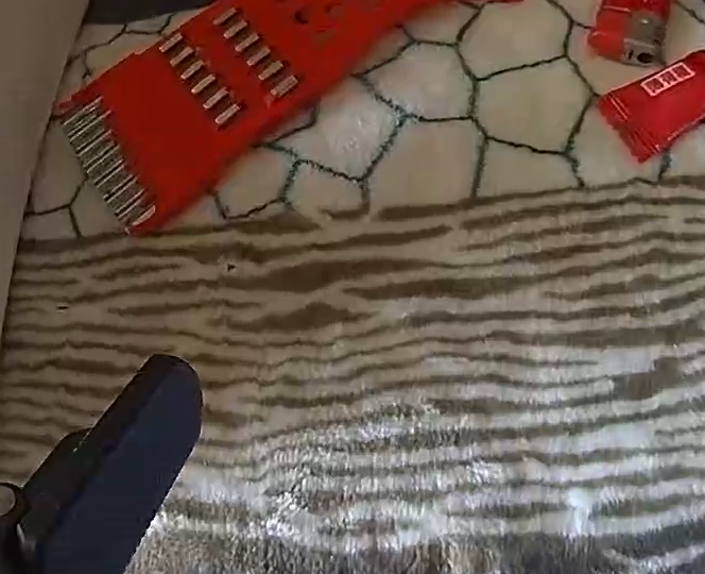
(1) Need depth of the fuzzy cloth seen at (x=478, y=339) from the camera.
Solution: approximately 14.9 centimeters
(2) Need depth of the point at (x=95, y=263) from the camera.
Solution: approximately 17.7 centimeters
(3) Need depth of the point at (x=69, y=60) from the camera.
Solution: approximately 21.5 centimeters
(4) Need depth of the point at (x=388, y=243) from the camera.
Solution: approximately 16.4 centimeters
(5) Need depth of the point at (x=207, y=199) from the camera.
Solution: approximately 17.9 centimeters
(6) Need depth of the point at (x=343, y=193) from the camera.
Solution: approximately 17.2 centimeters
